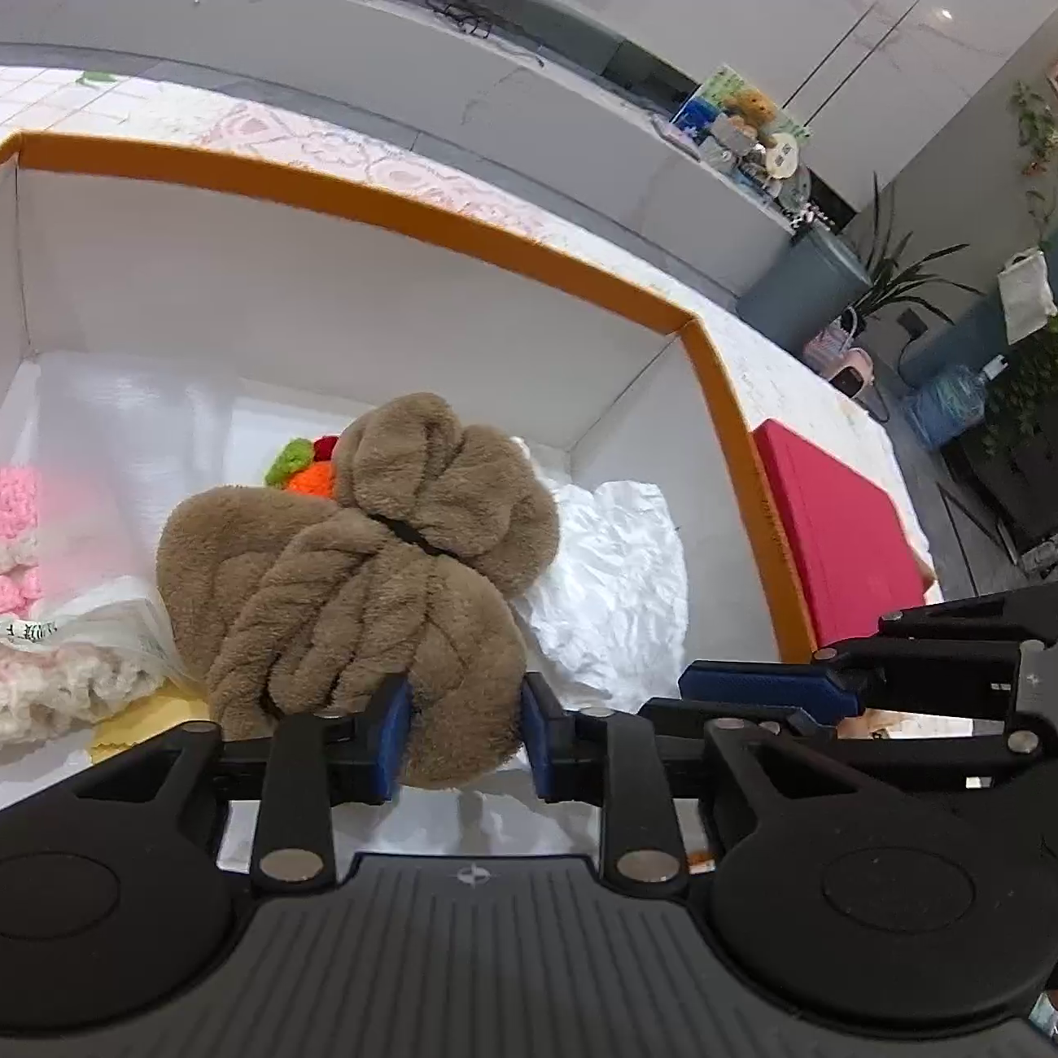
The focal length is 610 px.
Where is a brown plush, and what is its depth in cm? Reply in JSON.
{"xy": [296, 601], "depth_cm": 14.8}
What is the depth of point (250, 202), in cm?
18.1
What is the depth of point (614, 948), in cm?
4.9
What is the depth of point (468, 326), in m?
0.244
